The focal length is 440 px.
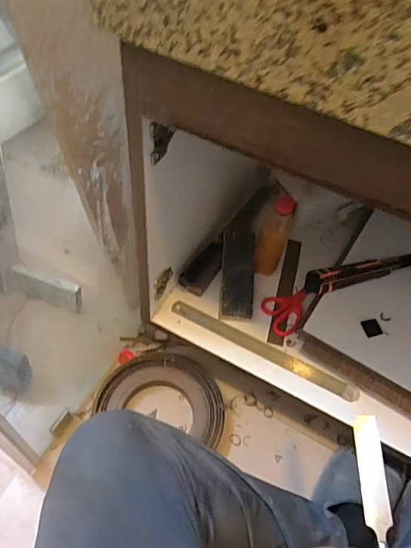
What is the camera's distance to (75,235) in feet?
3.580

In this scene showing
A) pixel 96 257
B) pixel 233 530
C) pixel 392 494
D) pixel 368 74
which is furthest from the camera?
pixel 96 257

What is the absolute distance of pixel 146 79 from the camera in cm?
40.5

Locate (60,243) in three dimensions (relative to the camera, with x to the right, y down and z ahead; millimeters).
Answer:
(-349, -73, 1049)

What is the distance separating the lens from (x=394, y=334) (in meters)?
0.734

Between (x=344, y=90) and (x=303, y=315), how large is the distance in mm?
526

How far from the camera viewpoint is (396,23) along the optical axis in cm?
25.5

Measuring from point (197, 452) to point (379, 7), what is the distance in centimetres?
48.2

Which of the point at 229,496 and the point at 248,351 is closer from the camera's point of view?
the point at 229,496

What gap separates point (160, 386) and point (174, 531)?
1.245 feet

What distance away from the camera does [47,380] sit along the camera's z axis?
0.864 meters

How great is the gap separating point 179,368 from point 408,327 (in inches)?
16.21

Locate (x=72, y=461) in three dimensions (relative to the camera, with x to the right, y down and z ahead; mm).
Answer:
(-137, 193, 449)

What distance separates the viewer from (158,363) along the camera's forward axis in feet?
2.735

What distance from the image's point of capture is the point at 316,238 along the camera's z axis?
0.913m

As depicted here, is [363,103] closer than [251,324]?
Yes

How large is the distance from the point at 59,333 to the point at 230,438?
403 millimetres

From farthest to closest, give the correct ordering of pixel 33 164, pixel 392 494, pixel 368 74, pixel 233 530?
pixel 33 164
pixel 392 494
pixel 233 530
pixel 368 74

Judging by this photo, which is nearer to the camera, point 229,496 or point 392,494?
point 229,496

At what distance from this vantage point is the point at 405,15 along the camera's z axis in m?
0.250

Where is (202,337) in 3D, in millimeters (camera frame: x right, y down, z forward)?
(-6, 110, 756)

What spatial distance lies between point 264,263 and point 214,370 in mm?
239

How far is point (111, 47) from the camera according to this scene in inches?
16.95
